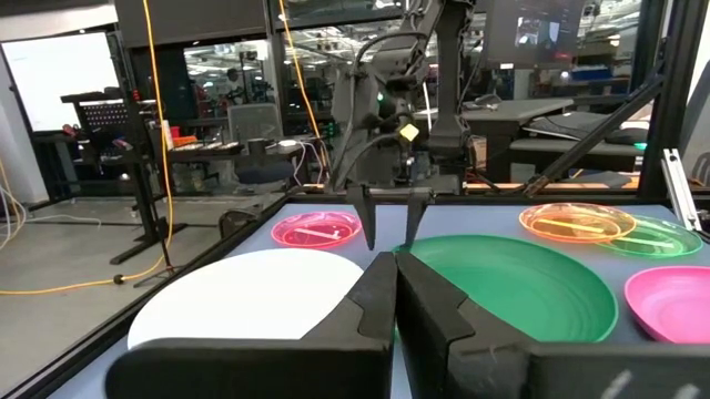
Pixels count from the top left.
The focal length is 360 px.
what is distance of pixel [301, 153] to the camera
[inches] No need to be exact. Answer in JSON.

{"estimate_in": 93}

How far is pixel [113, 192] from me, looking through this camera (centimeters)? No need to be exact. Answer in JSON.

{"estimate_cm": 421}

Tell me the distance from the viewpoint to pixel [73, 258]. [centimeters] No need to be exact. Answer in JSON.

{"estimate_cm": 279}

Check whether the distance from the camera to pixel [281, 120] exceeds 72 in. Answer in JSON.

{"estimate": true}

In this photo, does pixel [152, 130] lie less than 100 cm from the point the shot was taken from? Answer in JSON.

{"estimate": false}

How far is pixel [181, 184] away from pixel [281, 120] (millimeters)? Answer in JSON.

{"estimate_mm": 1415}

